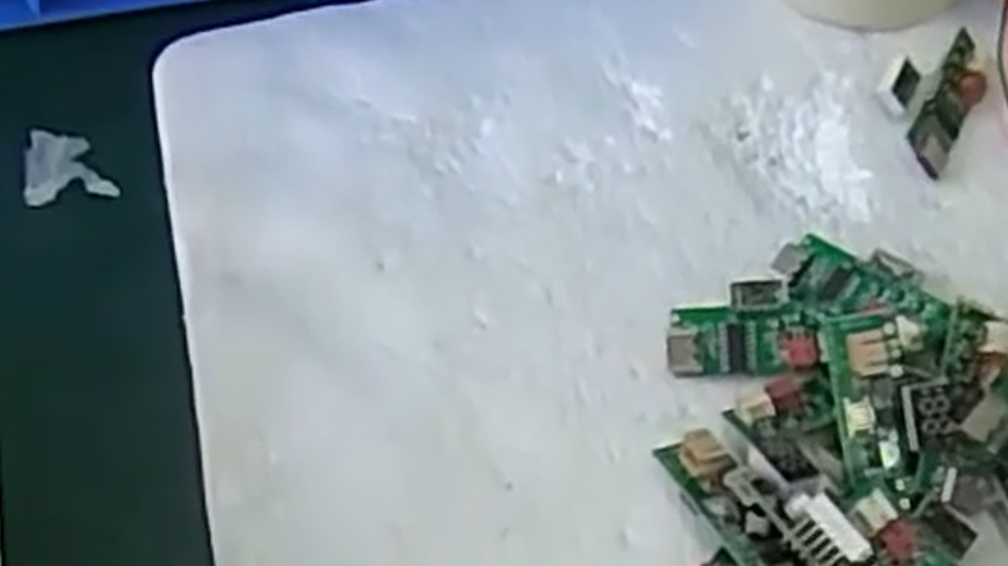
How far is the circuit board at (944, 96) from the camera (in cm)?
31.0
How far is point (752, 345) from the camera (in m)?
0.270
